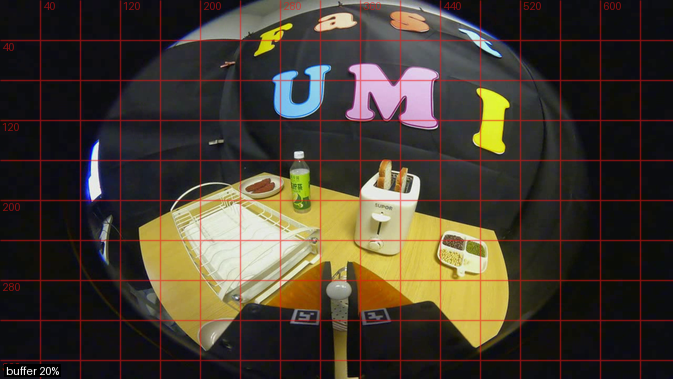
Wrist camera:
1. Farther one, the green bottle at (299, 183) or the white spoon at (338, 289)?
The green bottle.
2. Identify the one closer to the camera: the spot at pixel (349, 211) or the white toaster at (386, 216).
The white toaster at (386, 216).
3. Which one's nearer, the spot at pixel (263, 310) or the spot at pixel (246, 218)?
The spot at pixel (263, 310).
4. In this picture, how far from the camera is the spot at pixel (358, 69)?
Around 49 centimetres.
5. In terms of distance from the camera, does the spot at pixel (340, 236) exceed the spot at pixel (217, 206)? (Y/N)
N.
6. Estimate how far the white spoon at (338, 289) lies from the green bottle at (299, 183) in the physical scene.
Around 43 centimetres.
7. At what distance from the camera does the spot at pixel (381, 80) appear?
Around 48 centimetres.
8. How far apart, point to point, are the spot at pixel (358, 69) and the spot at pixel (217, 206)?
Around 80 centimetres.
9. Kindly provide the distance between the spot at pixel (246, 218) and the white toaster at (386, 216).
Around 40 centimetres.
